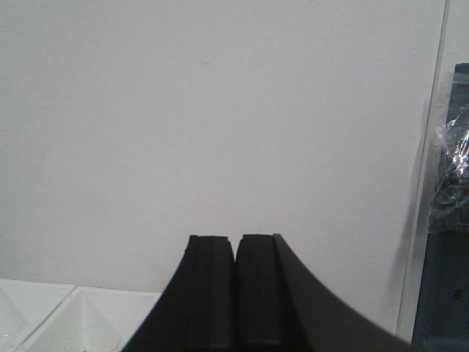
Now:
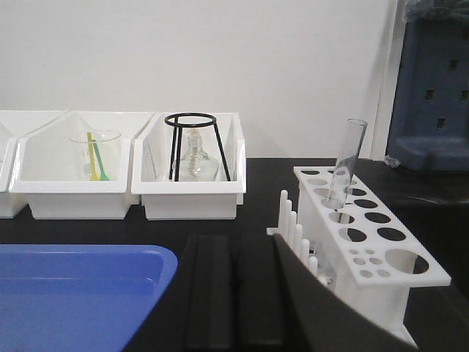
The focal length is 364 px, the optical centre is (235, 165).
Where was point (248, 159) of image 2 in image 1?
hidden
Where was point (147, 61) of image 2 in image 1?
[162, 236]
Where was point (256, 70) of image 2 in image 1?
hidden
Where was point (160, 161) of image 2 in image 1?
out of view
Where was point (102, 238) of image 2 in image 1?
out of view
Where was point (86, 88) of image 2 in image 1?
[99, 257]
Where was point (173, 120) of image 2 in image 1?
hidden
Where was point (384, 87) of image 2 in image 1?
[408, 279]
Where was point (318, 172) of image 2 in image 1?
out of view
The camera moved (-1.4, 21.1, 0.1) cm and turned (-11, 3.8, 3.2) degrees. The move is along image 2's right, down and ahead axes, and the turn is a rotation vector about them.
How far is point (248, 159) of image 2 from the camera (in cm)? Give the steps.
In image 1: hidden, so can't triangulate
Depth by eye ≈ 77.3 cm
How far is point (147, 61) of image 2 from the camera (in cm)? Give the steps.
In image 1: (162, 236)
Lens distortion: small
Without the rotation = (162, 236) rotated by (11, -3.8, -3.2) degrees = (140, 170)
Shift in y = 170 − 61 = 109 px
Pixels from centre = 170 − 165 = 5 px
Depth = (focal length × move down − pixels from centre × move ahead) ÷ shift = (364 × 21.1 − 5 × 0.1) ÷ 109 = (7680.4 − 0.5) ÷ 109 = 7679.9 ÷ 109 = 70.5 cm
